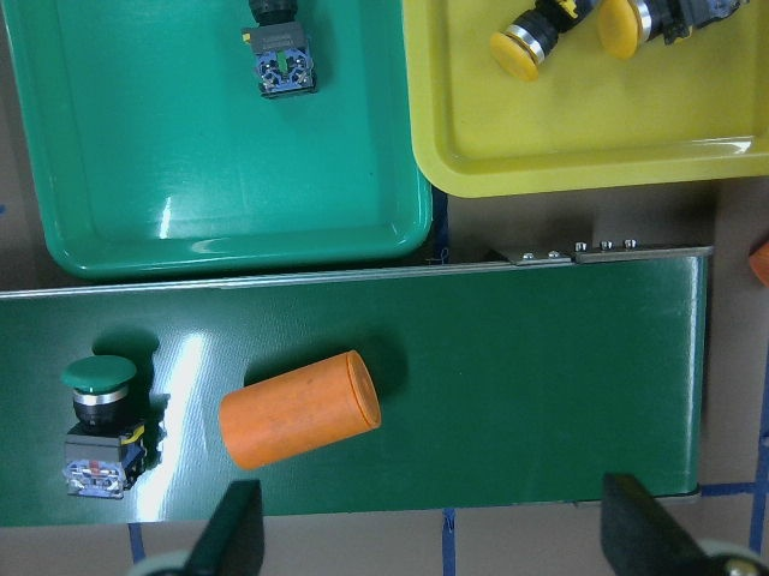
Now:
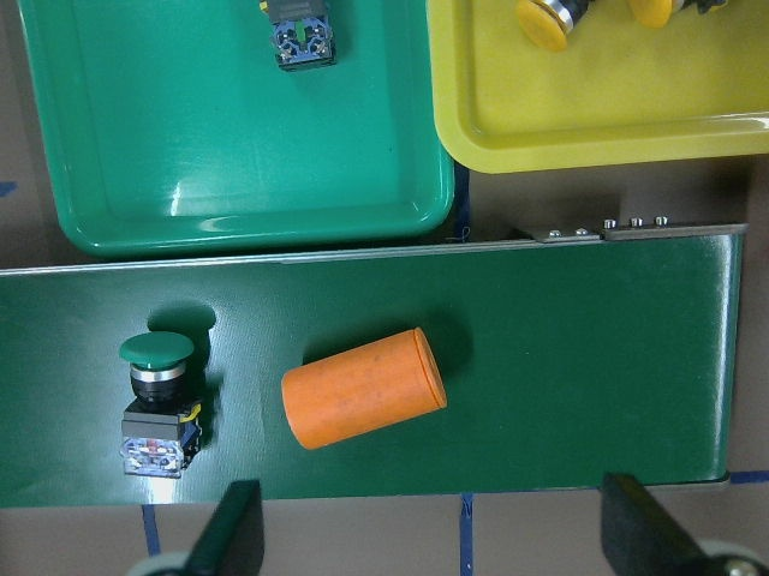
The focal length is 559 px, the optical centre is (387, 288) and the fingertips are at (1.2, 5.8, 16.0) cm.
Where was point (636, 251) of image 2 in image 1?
[603, 273]
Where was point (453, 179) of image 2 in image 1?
[431, 203]
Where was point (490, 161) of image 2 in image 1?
[467, 185]
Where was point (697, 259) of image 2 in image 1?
[663, 281]
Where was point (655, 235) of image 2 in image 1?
[623, 258]
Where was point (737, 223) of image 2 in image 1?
[702, 246]
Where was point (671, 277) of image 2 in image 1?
[636, 298]
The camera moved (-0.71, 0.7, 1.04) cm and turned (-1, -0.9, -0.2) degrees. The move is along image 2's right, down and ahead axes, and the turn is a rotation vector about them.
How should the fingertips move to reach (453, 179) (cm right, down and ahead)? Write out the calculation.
Match in image 1: (431, 203)
Lens distortion: small
With the camera's turn undone = (431, 203) rotated by (1, 0.9, 0.2) degrees = (440, 193)
Shift in y = 193 - 179 = 14 px
Pixels from centre = 193 - 288 = -95 px
Depth = (focal length * move down - pixels from centre * move ahead) / shift = (559 * 0.7 - (-95) * 1.04) / 14 = (391.3 - (-98.8)) / 14 = 490.1 / 14 = 35.0 cm
Right of the camera = (x - centre x) * depth / focal length = (453 - 387) * 35.0 / 559 = 4.1 cm
Down from the camera = (y - centre y) * depth / focal length = (179 - 288) * 35.0 / 559 = -6.8 cm
Offset = (right, down, depth) - fingertips = (4.1, -6.8, 35.0) - (1.2, 5.8, 16.0) = (2.9, -12.6, 19.0) cm
Would closing now pinch that exact spot? no
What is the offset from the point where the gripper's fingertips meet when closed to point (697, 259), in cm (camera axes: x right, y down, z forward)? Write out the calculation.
Match in image 1: (663, 281)
Lens distortion: small
With the camera's turn undone = (663, 281) rotated by (1, 0.9, 0.2) degrees = (674, 272)
Shift in x = 674 - 697 = -23 px
Pixels from centre = 674 - 387 = 287 px
Depth = (focal length * move right - pixels from centre * move ahead) / shift = (559 * (-0.71) - 287 * 1.04) / (-23) = (-396.89 - 298.48) / (-23) = -695.37 / (-23) = 30.2 cm
Right of the camera = (x - centre x) * depth / focal length = (697 - 387) * 30.2 / 559 = 16.7 cm
Down from the camera = (y - centre y) * depth / focal length = (259 - 288) * 30.2 / 559 = -1.6 cm
Offset = (right, down, depth) - fingertips = (16.7, -1.6, 30.2) - (1.2, 5.8, 16.0) = (15.5, -7.4, 14.2) cm
Would closing now pinch that exact spot? no
